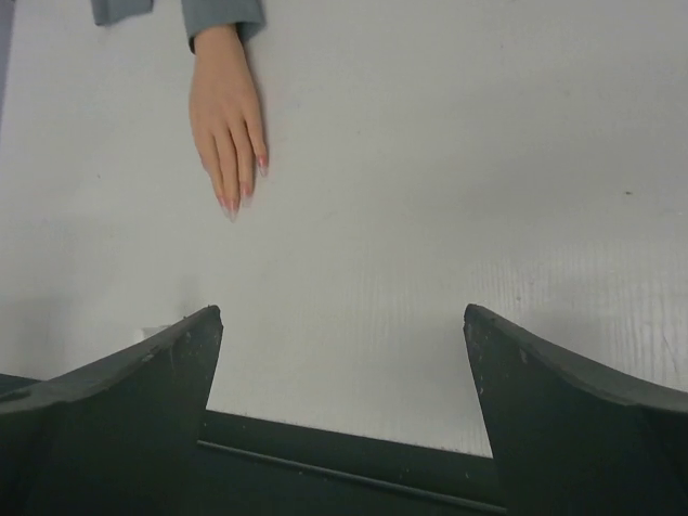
Input: Depth of the surface at (398, 164) from the viewer? Tell me briefly.
Output: 35.6 centimeters from the camera.
Input: Who's closer to the camera, the surface at (99, 169) or the surface at (456, 409)? Tell me briefly.
Output: The surface at (456, 409) is closer.
Input: How much is the distance from the surface at (134, 102) to the surface at (456, 409)? Tell me briefly.
Output: My estimate is 52.2 centimeters.
Input: What's the 3D distance the surface at (365, 240) to the surface at (242, 502)? Tell me briefly.
Output: Around 26.6 centimeters.
Input: How far does the camera sit from the surface at (134, 102)? Tell me briefly.
Output: Roughly 54.0 centimeters.
Input: Give the depth of the surface at (242, 502) relative to the camera. Tell me briefly.
Output: 38.4 centimeters, roughly.
Input: Between the surface at (99, 169) and the surface at (398, 164), what's the distance? Tell me briefly.
Output: 42.6 centimeters
